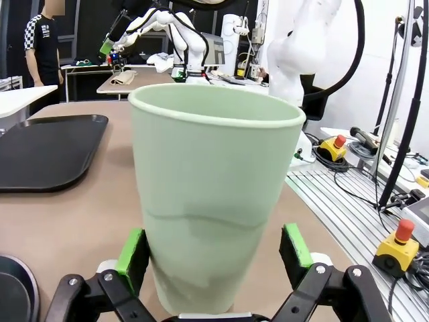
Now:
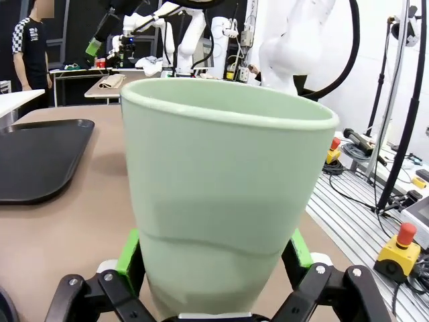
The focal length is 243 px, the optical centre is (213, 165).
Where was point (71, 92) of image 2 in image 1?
[82, 88]
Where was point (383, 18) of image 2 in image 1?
[391, 18]
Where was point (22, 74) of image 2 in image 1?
[34, 70]
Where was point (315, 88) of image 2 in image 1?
[324, 86]
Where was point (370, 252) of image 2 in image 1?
[370, 247]
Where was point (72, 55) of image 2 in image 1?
[84, 51]
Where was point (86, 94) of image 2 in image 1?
[98, 90]
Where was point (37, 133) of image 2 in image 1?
[53, 127]
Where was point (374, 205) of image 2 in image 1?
[376, 202]
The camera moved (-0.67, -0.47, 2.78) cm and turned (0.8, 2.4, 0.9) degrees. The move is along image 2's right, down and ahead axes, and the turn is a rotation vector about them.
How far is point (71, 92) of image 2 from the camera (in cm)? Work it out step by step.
Match in image 1: (82, 88)
Lens distortion: too large to triangulate
Depth by eye ≈ 378.9 cm
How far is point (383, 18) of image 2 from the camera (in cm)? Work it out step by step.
Match in image 1: (391, 18)
Lens distortion: too large to triangulate
Depth by eye ≈ 178.6 cm
